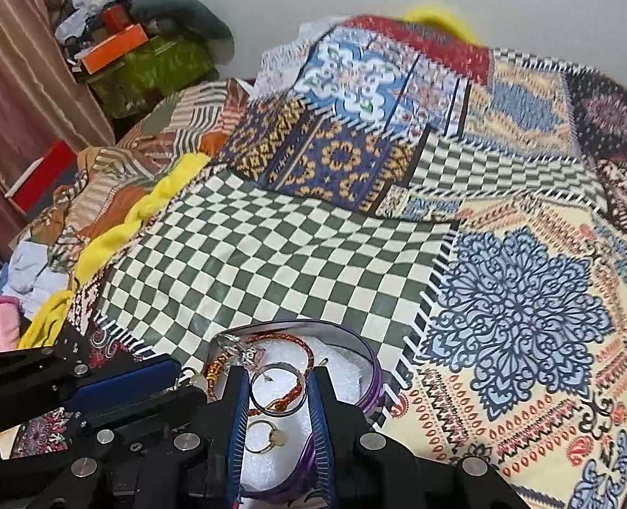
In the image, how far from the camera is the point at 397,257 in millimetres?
232

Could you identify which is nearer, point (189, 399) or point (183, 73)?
point (189, 399)

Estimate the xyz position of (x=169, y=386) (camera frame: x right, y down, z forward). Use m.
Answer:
(-0.069, 0.063, 0.143)

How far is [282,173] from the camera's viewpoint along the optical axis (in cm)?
33.9

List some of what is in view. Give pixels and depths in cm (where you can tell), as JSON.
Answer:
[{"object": "small gold ring", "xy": [264, 436]}, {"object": "clear-stone ring", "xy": [237, 349]}, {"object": "shallow purple-rimmed box", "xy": [368, 365], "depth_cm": 15.6}]

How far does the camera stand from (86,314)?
0.273m

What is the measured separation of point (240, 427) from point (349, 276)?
15.2 centimetres

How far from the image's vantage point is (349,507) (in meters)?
0.060

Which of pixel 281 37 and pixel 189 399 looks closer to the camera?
pixel 189 399

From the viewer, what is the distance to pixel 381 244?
0.250 meters

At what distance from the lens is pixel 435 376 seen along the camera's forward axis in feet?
0.558

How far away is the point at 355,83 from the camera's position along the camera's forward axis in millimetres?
381

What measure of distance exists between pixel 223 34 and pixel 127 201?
110.0 centimetres

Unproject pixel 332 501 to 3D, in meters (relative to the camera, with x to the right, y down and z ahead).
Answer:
(0.006, 0.056, 0.063)

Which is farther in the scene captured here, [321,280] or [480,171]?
[480,171]

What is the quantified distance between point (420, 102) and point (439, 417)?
35.7cm

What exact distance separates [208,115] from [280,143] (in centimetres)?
59.1

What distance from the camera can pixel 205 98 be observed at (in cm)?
83.9
